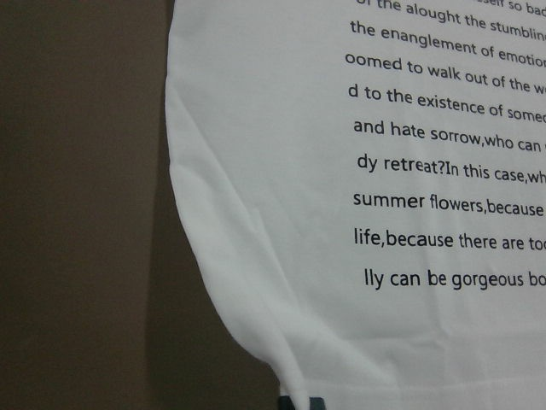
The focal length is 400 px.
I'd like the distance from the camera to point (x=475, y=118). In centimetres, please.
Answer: 26.2 cm.
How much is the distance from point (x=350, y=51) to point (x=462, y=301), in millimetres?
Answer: 165 mm.
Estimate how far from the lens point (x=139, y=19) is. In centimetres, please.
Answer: 21.8 cm.
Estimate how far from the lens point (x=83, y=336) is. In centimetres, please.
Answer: 17.9 cm.
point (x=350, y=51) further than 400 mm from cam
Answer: No.
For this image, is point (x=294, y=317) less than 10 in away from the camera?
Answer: Yes.
